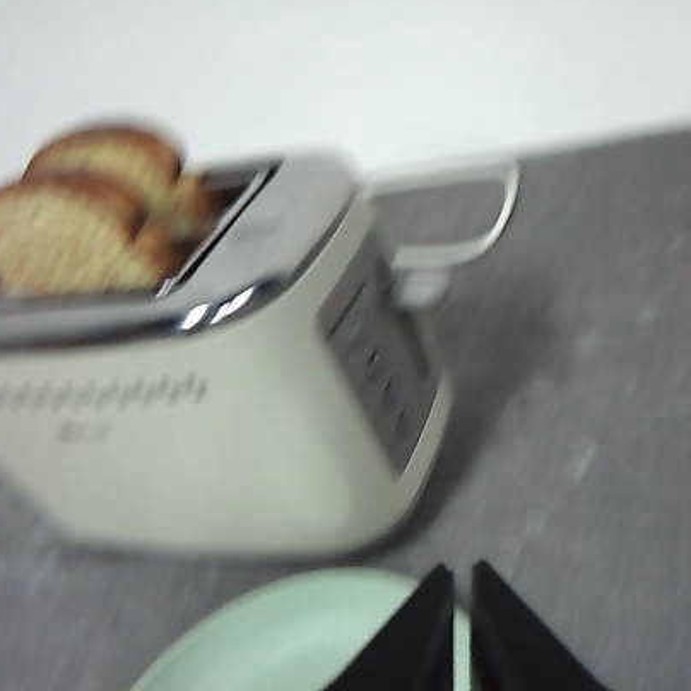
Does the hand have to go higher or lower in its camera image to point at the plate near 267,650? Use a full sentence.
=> Seen from the hand camera, aiming at the plate calls for a shift down.
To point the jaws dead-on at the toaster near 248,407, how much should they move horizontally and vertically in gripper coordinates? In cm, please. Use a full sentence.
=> The sideways and vertical offset from the gripper's axis to the toaster near 248,407 is 9.0 cm to the left and 5.0 cm down.
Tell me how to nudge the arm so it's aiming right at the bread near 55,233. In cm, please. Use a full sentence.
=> Lining the jaws up with the bread near 55,233 requires a translation of 18.0 cm to the left and 1.7 cm up.
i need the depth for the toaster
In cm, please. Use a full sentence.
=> The distance from the camera to the toaster comes out to 33.1 cm.
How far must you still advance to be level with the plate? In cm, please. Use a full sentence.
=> The along-axis distance from the fingertips to the plate works out to 20.7 cm.
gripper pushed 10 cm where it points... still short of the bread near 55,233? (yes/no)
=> yes
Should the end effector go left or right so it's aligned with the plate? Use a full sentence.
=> With the gripper as reference, the plate sits to the left.
